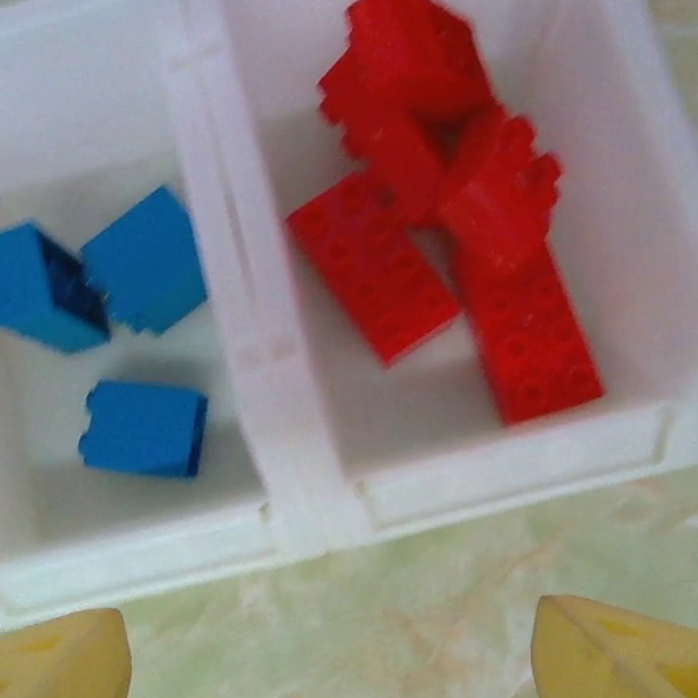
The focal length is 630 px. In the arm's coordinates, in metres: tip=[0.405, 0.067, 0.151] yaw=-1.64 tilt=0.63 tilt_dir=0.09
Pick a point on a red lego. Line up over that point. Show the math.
Red lego: at (398, 301)
Where the gripper would land: (372, 558)
Gap right in the image ≈ 0.013 m
Gap up in the image ≈ 0.087 m
Image right, in the arm's axes = (cos(yaw), sin(yaw)) = (cos(-1.64), sin(-1.64)) = (-0.069, -0.998)
Image up, in the arm's axes = (-sin(yaw), cos(yaw)) = (0.998, -0.069)
Move = gap right × image right + gap up × image up = 0.013 × (-0.069, -0.998) + 0.087 × (0.998, -0.069) = (0.086, -0.019) m
Target = tip + move = (0.405, 0.067) + (0.086, -0.019) = (0.491, 0.048) m
Length of the move = √(0.086² + (-0.019)²) = 0.088 m
Lined up before moving (within 0.02 m)? 0.088 ≥ 0.02, so no
